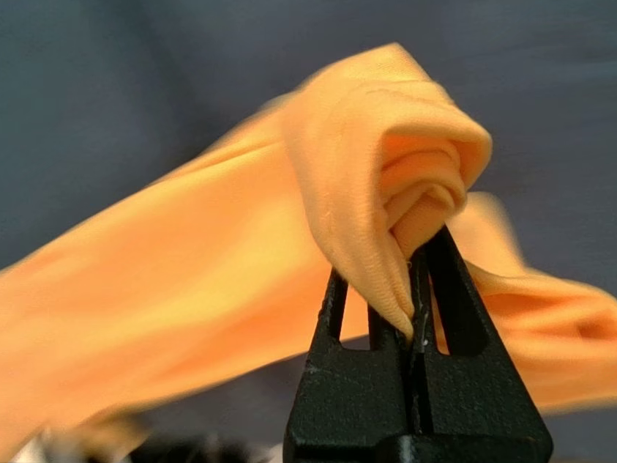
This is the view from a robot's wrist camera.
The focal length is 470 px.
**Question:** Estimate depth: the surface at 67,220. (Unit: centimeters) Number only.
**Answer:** 30.2

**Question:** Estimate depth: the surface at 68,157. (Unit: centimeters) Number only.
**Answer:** 29.6

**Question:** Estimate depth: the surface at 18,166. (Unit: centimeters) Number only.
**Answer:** 30.6

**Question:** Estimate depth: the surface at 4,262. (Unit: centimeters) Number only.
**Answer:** 32.4

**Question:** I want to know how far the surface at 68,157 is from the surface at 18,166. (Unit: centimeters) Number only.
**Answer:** 3.6

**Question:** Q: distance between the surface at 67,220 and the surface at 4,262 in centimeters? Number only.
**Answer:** 6.1

